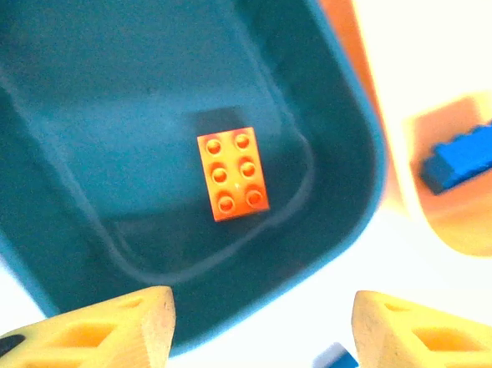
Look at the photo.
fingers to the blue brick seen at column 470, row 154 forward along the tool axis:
4.6 in.
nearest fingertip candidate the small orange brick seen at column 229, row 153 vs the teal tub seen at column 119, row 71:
The small orange brick.
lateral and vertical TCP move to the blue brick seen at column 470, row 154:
4.9 in right, 0.1 in up.
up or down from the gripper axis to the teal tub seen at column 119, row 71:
Up.
